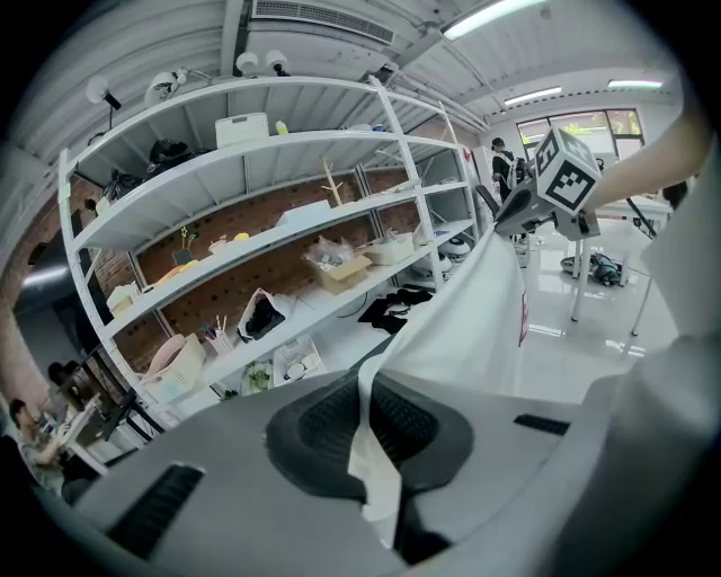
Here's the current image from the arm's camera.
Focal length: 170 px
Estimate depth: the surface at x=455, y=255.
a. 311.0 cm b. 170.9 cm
b. 170.9 cm
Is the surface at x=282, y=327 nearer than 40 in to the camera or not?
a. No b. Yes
b. Yes
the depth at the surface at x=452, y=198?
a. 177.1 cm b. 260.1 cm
a. 177.1 cm
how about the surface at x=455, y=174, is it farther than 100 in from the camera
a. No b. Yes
a. No
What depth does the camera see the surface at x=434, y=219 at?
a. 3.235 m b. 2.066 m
b. 2.066 m
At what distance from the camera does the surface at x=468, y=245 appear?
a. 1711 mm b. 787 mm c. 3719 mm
a. 1711 mm
